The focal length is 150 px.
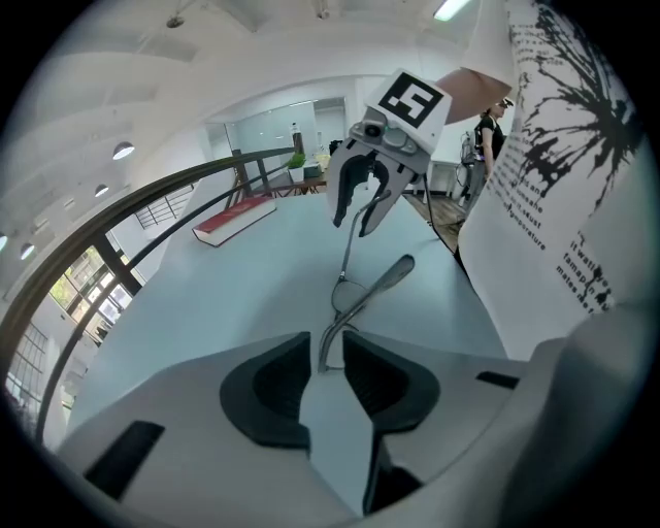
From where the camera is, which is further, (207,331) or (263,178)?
(263,178)

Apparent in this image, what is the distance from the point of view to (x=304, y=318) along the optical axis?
0.703ft

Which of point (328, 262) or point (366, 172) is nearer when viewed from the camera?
point (366, 172)

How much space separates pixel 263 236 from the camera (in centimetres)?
42.3

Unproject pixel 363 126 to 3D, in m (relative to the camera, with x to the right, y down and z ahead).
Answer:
(0.037, -0.144, 0.134)

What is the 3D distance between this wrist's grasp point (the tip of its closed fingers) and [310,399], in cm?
10.0

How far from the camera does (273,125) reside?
12.468ft

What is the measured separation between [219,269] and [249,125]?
19.674 ft

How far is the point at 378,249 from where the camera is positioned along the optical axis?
1.074 feet

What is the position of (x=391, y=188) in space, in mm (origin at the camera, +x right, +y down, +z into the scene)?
(73, -84, 165)

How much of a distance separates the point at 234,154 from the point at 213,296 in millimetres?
3928

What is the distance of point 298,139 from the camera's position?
2505 millimetres

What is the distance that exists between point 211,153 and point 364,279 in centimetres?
532.4

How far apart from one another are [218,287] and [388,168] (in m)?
0.360

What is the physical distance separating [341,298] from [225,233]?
411mm

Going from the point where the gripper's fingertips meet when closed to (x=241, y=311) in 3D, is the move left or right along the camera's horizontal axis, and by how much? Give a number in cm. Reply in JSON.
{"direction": "left", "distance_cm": 15.1}

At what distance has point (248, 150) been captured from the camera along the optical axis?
4.212m

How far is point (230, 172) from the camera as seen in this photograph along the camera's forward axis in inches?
111.28

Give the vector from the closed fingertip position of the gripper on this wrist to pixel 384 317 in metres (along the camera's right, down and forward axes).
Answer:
(0.069, 0.027, 0.093)

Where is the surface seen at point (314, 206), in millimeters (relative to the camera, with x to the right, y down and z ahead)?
(-55, -200, 564)

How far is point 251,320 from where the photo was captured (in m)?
0.216

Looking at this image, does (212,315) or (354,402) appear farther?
(212,315)

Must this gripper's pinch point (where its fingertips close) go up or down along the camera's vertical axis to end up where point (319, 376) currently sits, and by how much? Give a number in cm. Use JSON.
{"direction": "down", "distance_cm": 7.8}

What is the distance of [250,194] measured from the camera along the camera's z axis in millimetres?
1153

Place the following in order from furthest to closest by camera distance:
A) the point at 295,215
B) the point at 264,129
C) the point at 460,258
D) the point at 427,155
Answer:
the point at 264,129, the point at 295,215, the point at 460,258, the point at 427,155

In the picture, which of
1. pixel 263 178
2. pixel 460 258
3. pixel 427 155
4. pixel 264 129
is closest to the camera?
pixel 427 155

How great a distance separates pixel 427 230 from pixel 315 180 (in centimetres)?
90.0
